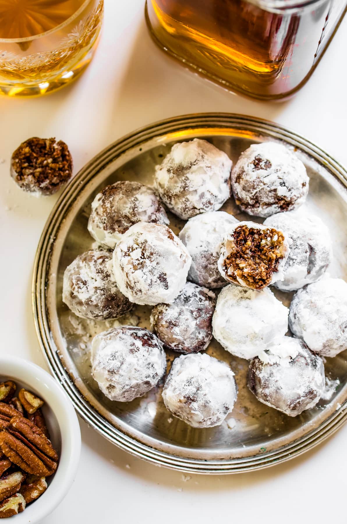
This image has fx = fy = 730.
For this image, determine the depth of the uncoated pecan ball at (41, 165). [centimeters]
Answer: approximately 33.7 cm
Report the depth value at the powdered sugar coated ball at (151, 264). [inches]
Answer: approximately 11.8 in
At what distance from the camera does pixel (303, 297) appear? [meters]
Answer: approximately 0.324 m
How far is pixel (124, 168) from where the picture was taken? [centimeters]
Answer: approximately 34.6 cm
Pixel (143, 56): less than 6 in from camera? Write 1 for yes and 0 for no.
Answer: 0
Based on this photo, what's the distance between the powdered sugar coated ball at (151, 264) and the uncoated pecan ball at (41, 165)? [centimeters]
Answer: approximately 7.8 cm
